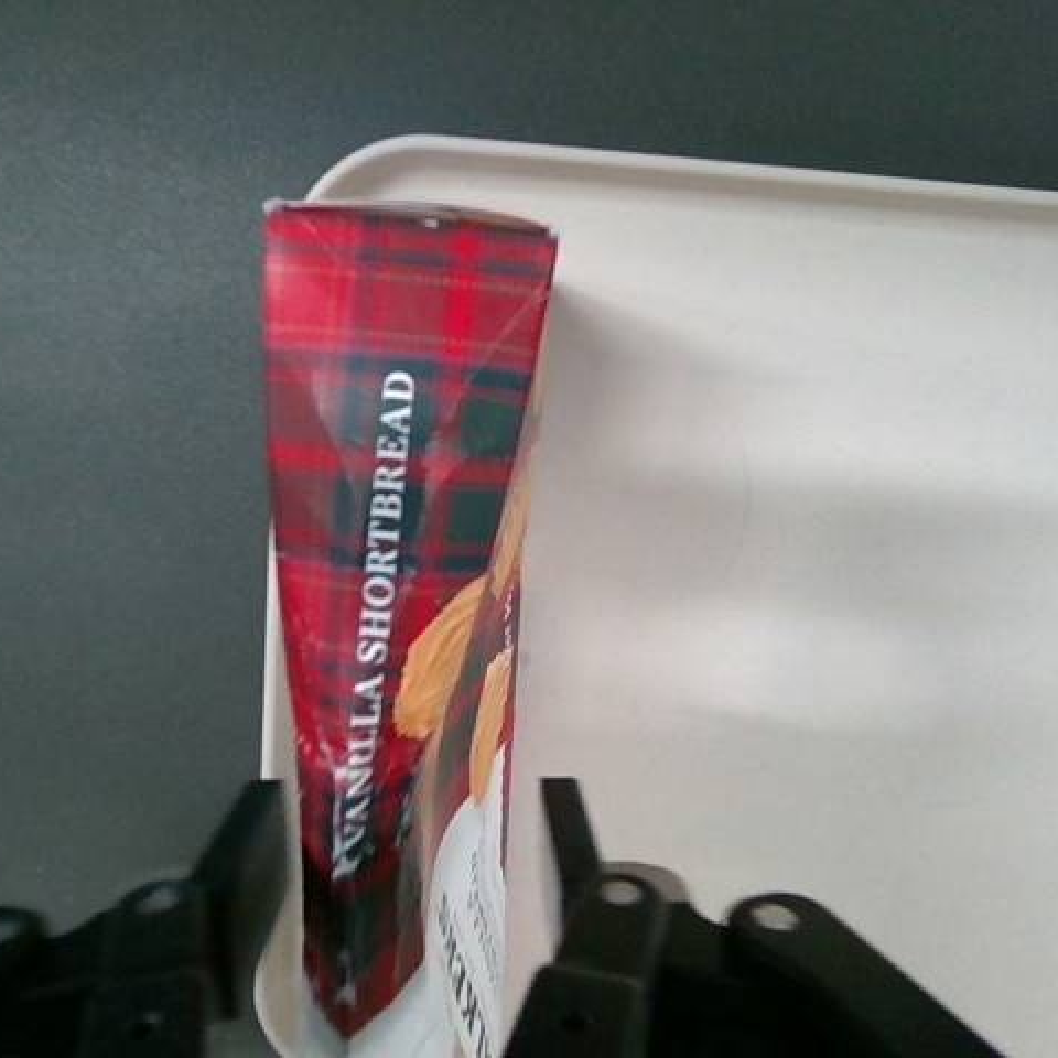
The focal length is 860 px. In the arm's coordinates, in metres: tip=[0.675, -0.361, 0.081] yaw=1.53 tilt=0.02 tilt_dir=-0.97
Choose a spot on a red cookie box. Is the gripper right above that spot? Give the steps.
Red cookie box: pixel (406, 598)
Spot straight below the gripper: (403, 814)
Error right in the image ≈ 0.005 m
Error up in the image ≈ 0.052 m
Image right, in the arm's axes = (cos(yaw), sin(yaw)) = (cos(1.53), sin(1.53)) = (0.041, 0.999)
Image up, in the arm's axes = (-sin(yaw), cos(yaw)) = (-0.999, 0.041)
Move = error right * image right + error up * image up = 0.005 * (0.041, 0.999) + 0.052 * (-0.999, 0.041) = (-0.052, 0.007) m
Target = tip + move = (0.675, -0.361) + (-0.052, 0.007) = (0.623, -0.354) m
Length of the move = sqrt((-0.052)^2 + 0.007^2) = 0.052 m
Lined up (within 0.02 m)? 0.052 >= 0.02, so no
